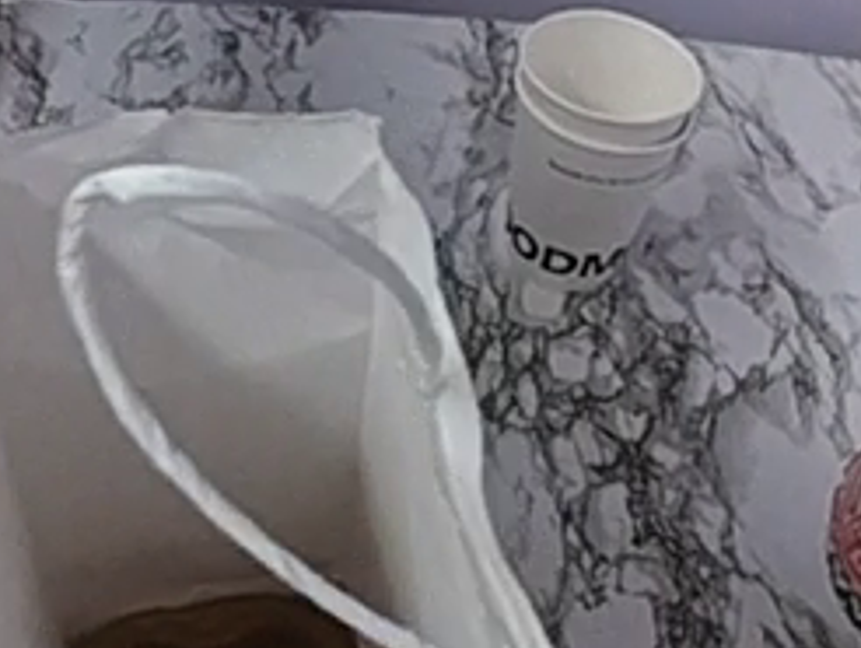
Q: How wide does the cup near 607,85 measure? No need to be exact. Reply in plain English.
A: The physical width of the cup near 607,85 comes out to 7 cm.
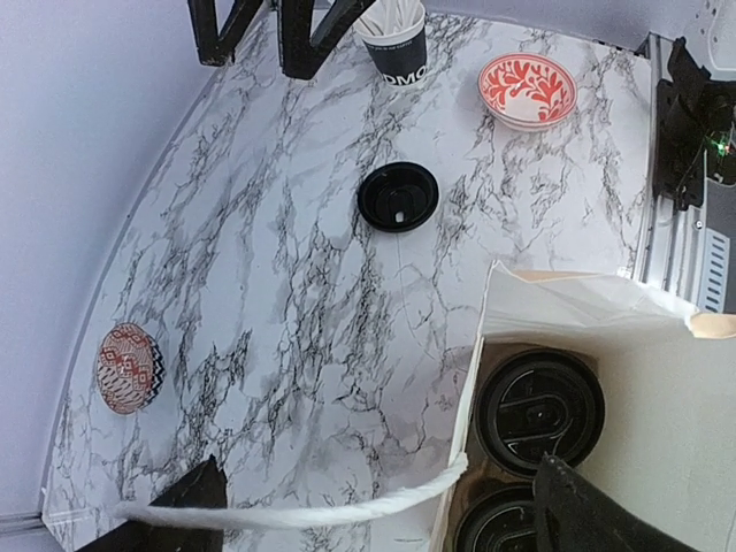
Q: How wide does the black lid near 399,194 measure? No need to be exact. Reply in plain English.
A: The physical width of the black lid near 399,194 comes out to 9 cm.
